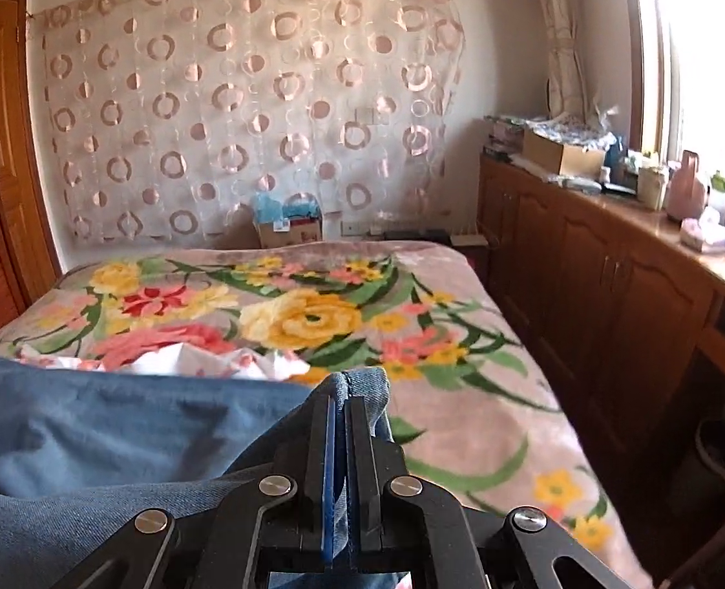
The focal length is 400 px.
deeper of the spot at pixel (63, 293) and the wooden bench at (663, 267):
The spot at pixel (63, 293)
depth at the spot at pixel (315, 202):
1.91m
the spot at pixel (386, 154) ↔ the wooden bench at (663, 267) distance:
1.36m
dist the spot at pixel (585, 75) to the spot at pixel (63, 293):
2.30m
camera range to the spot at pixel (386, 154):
1.85m
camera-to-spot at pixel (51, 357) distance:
0.74m
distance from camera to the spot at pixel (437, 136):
1.83m
